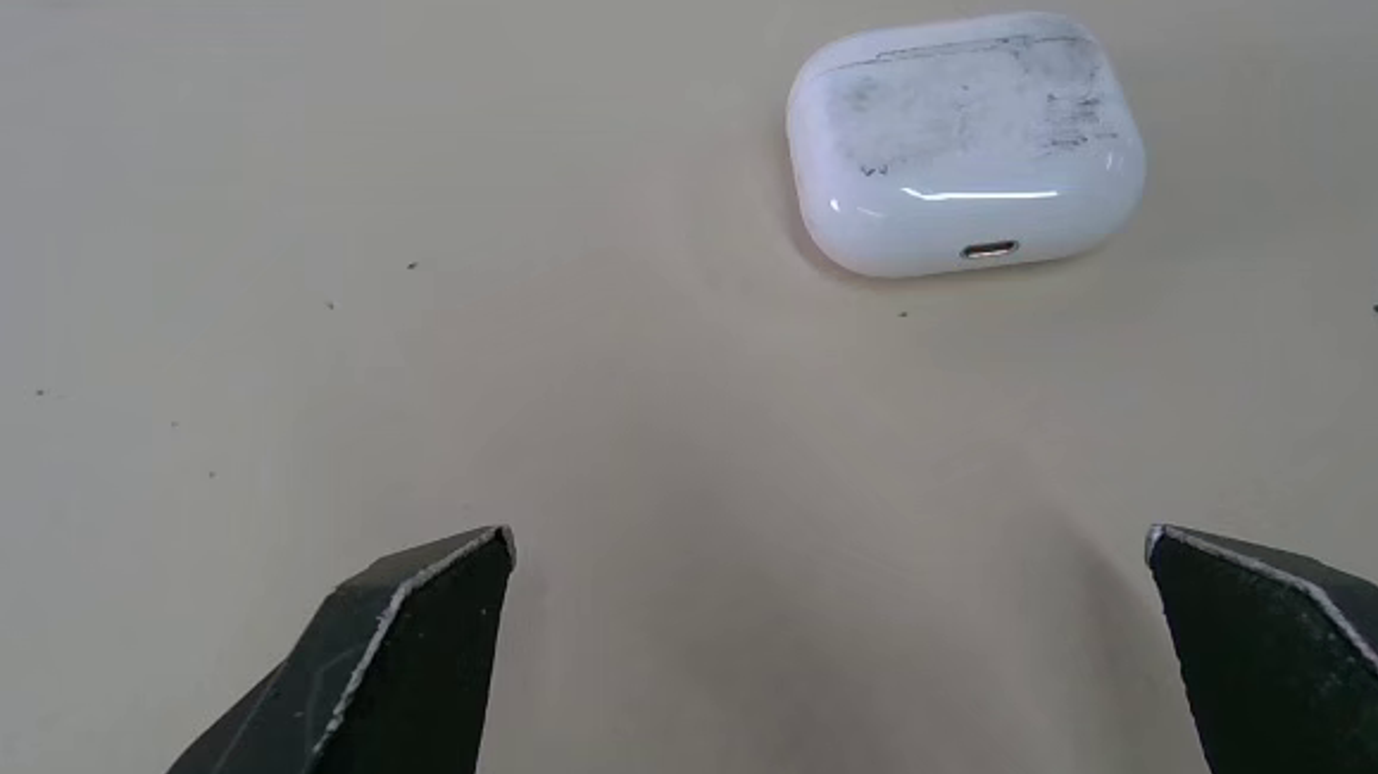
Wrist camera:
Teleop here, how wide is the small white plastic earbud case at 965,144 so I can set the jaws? 0.047 meters, roughly.
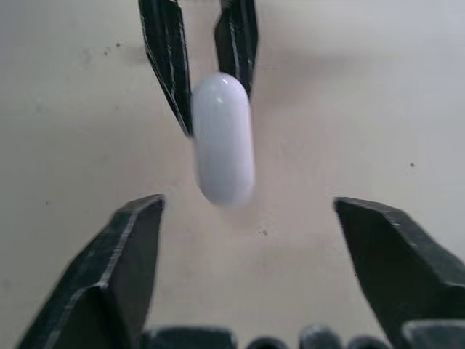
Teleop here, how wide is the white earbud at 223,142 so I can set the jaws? 0.023 meters, roughly.
